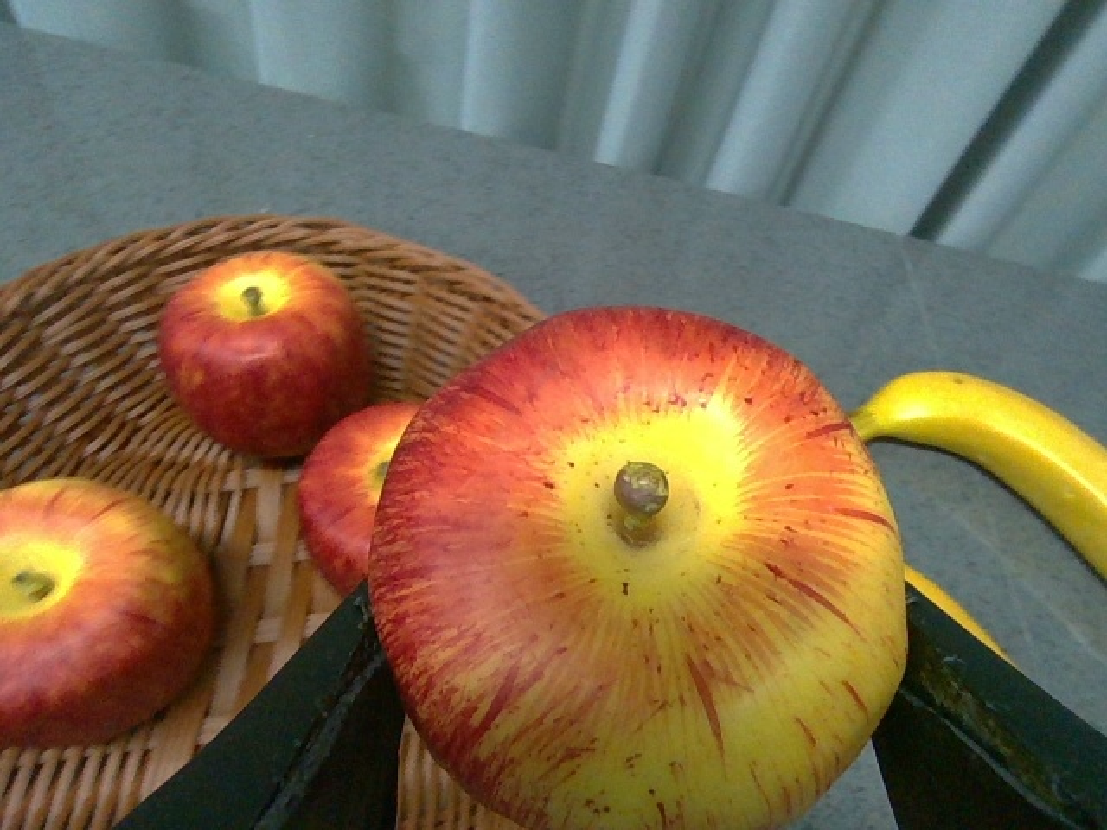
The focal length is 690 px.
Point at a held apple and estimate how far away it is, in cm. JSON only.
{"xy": [640, 569], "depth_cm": 7.3}
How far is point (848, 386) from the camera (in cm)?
38.8
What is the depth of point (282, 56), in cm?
46.2
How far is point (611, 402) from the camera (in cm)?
8.2
